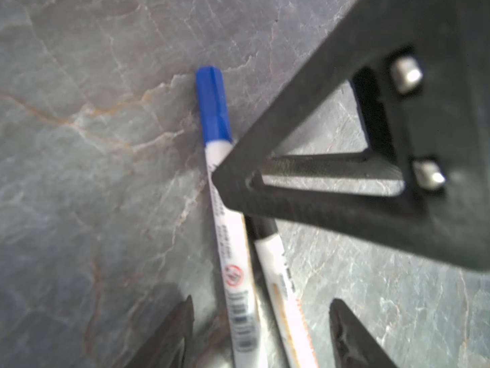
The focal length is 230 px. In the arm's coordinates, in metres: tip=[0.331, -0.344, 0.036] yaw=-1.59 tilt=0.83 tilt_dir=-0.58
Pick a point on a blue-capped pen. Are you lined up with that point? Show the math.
Blue-capped pen: at (232, 253)
Going straight down, the gripper lands at: (246, 313)
Offset right in the image ≈ -0.006 m
Offset up in the image ≈ 0.024 m
Image right, in the arm's axes = (cos(yaw), sin(yaw)) = (cos(-1.59), sin(-1.59)) = (-0.019, -1.000)
Image up, in the arm's axes = (-sin(yaw), cos(yaw)) = (1.000, -0.019)
Move = offset right × image right + offset up × image up = -0.006 × (-0.019, -1.000) + 0.024 × (1.000, -0.019) = (0.024, 0.006) m
New position = tip + move = (0.331, -0.344) + (0.024, 0.006) = (0.355, -0.338) m
Length of the move = √(0.024² + 0.006²) = 0.025 m
Lined up (within 0.02 m)? 0.025 ≥ 0.02, so no
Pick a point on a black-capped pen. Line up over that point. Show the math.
Black-capped pen: at (274, 263)
Going straight down, the gripper lands at: (246, 313)
Offset right in the image ≈ 0.015 m
Offset up in the image ≈ 0.019 m
Image right, in the arm's axes = (cos(yaw), sin(yaw)) = (cos(-1.59), sin(-1.59)) = (-0.019, -1.000)
Image up, in the arm's axes = (-sin(yaw), cos(yaw)) = (1.000, -0.019)
Move = offset right × image right + offset up × image up = 0.015 × (-0.019, -1.000) + 0.019 × (1.000, -0.019) = (0.019, -0.015) m
New position = tip + move = (0.331, -0.344) + (0.019, -0.015) = (0.350, -0.359) m
Length of the move = √(0.019² + (-0.015)²) = 0.024 m
Lined up to begin with (within 0.02 m)? 0.024 ≥ 0.02, so no
